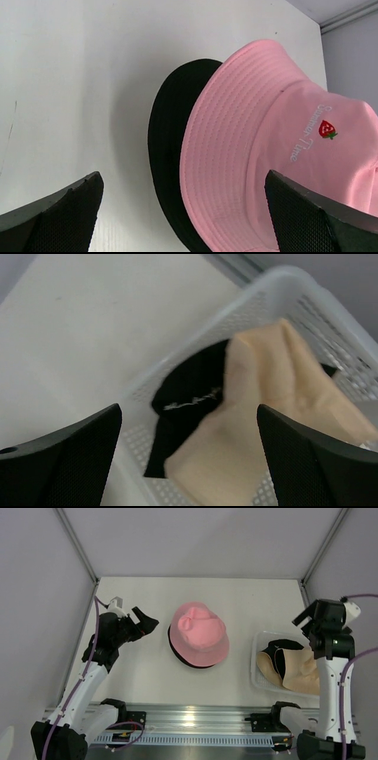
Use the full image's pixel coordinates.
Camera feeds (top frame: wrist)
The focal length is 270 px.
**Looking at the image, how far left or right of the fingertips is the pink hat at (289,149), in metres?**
right 0.086 m

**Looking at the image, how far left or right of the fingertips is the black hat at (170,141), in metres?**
left 0.014 m

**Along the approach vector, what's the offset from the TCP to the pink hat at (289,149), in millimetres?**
56 mm

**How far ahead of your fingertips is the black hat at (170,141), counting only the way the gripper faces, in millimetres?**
101 mm

